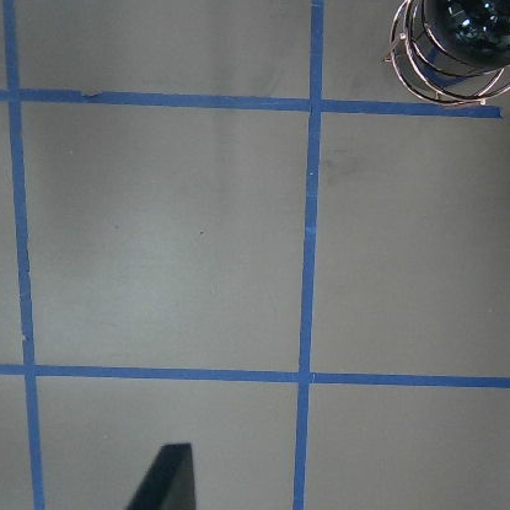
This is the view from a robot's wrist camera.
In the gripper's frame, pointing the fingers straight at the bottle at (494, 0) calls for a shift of 0.073 m right and 0.166 m up.
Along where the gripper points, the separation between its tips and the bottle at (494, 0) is 0.134 m.
